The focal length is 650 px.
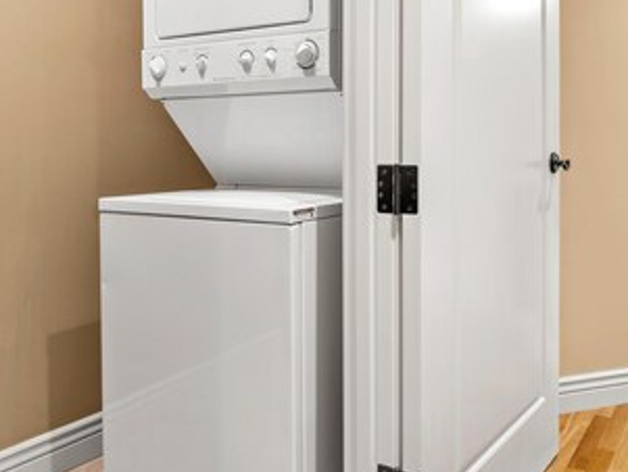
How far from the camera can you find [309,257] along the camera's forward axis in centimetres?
143

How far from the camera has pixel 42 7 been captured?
2.01 meters

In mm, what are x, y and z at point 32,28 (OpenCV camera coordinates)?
(-782, -600, 1997)

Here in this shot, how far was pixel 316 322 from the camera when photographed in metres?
1.45

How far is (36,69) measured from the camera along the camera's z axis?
2.02m

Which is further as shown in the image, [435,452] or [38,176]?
[38,176]

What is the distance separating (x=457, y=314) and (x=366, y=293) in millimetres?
229

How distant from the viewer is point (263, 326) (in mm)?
1461

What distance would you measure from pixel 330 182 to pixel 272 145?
0.19 meters

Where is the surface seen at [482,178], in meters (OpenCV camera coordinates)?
(0.40, -0.13, 1.47)

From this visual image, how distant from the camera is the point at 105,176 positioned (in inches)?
87.2

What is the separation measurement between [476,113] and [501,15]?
0.31 m

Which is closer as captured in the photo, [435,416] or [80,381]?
[435,416]

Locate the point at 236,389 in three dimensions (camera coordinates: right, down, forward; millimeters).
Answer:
(-156, 332, 1529)

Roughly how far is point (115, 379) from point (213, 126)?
699 mm

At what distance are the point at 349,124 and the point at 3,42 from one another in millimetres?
1140

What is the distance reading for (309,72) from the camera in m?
1.51

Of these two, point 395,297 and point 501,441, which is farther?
point 501,441

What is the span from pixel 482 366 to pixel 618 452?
0.79 meters

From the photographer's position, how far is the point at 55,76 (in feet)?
6.76

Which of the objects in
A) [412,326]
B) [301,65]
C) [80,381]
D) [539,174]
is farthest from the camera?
[80,381]

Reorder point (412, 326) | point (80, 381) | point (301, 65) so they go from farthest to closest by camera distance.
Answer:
point (80, 381) > point (301, 65) > point (412, 326)

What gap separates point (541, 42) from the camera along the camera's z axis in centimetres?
183
